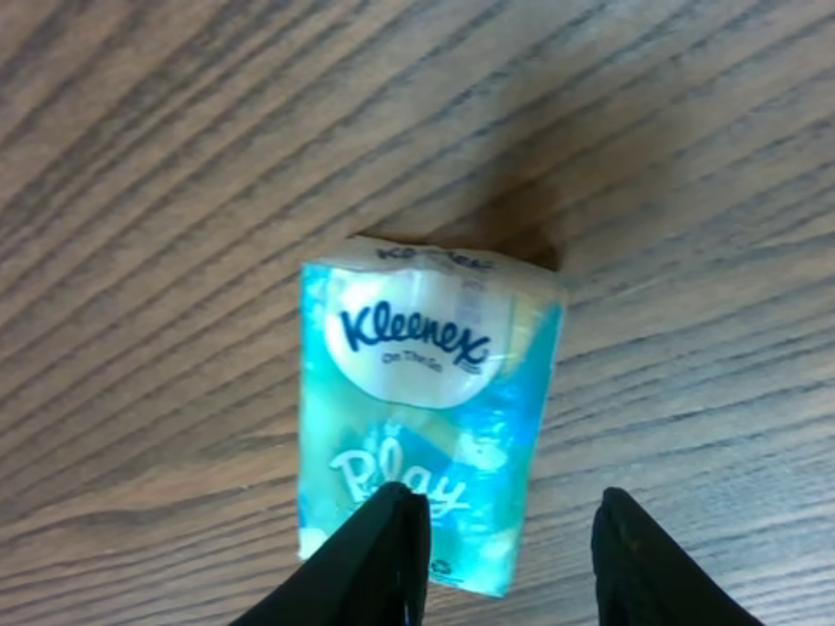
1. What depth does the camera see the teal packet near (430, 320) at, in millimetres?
The depth at the teal packet is 108 mm.
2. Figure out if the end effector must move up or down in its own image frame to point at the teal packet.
Going by the hand-eye camera, the hand must shift toward the teal packet up.
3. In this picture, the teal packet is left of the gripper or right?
Compared with the jaws, the teal packet is off to the left.
